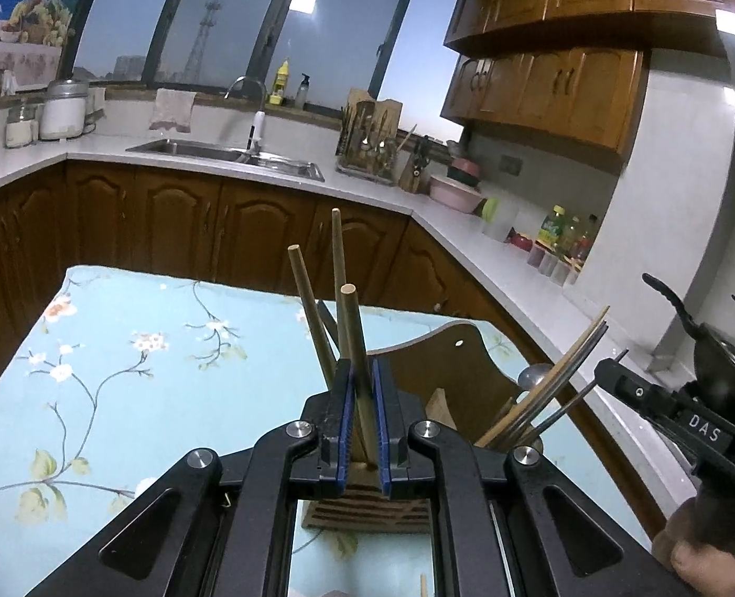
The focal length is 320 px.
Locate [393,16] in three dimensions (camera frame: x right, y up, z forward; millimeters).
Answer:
(164, 1620, 1334)

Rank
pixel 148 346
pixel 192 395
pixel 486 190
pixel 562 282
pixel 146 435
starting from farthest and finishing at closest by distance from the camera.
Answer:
1. pixel 486 190
2. pixel 562 282
3. pixel 148 346
4. pixel 192 395
5. pixel 146 435

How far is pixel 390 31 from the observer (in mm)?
1378

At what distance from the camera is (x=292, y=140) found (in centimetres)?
144.0

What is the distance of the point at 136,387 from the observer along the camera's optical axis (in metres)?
0.26

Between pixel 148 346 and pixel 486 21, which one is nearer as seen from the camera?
pixel 148 346

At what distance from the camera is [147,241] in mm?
1021

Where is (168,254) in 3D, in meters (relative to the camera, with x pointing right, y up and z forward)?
(-0.768, 0.162, 1.075)

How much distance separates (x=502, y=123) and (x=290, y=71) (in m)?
1.12

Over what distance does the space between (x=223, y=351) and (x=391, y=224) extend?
980 mm

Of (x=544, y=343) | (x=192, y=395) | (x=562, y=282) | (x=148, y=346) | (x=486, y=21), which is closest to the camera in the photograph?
(x=192, y=395)

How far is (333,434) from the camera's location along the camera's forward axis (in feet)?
0.26

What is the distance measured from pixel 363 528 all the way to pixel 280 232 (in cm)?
107.3

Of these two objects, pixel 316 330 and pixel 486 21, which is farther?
pixel 486 21

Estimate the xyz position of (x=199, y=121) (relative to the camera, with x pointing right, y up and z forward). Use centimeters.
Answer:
(-83.6, 87.7, 127.9)

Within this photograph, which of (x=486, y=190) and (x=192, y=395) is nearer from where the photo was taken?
(x=192, y=395)

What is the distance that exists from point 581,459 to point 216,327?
1.799 ft

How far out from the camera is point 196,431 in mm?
256

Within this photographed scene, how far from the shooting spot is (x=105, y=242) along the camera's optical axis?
3.168 feet

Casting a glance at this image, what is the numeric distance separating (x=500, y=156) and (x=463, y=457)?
1804 mm

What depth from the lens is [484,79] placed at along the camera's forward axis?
4.003ft

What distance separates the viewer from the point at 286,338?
0.42 meters

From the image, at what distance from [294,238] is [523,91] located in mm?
1088
